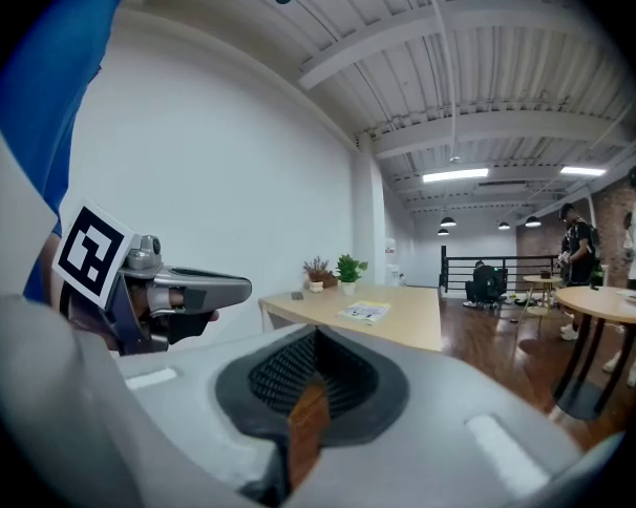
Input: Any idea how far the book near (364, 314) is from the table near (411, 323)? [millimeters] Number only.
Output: 217
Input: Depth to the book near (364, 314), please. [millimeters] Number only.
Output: 707
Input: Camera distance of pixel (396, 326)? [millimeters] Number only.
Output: 569
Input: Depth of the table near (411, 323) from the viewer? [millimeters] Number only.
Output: 578
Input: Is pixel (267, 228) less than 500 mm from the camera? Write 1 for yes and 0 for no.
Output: 0
